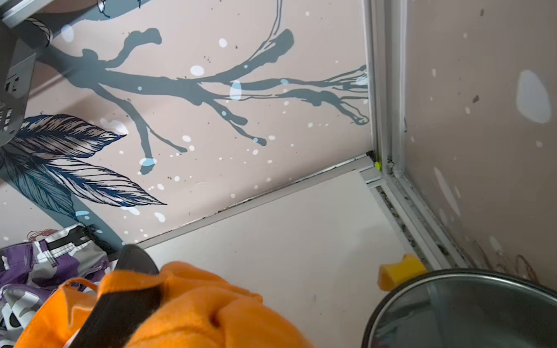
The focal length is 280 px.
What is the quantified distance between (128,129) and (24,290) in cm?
32.8

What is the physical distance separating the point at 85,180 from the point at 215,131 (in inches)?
10.43

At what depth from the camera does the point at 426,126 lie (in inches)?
16.08

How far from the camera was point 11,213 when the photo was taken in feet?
1.543

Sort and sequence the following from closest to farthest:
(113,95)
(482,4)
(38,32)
(482,4) < (38,32) < (113,95)

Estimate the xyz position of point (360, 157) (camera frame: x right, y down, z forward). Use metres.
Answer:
(0.148, -0.028, 0.569)

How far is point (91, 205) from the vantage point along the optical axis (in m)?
0.505

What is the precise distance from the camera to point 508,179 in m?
0.278

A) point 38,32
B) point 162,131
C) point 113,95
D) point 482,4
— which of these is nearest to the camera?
point 482,4

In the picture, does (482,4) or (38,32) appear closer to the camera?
(482,4)

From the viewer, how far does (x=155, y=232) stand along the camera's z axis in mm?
585

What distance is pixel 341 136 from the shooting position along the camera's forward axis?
0.531 metres

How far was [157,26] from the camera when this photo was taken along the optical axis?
0.357 m

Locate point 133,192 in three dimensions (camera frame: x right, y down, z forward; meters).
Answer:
(-0.290, 0.034, 0.510)

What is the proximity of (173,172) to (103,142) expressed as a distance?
13.0 centimetres

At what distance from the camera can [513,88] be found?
241mm

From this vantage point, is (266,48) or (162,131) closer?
(266,48)

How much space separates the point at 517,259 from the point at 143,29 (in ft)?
1.574

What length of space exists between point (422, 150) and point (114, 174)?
510 millimetres

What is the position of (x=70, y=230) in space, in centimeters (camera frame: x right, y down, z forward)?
(-42.9, 10.7, 50.2)

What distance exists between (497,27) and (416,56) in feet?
0.474

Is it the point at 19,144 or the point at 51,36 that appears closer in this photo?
the point at 51,36

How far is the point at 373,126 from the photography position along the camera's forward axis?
0.529m
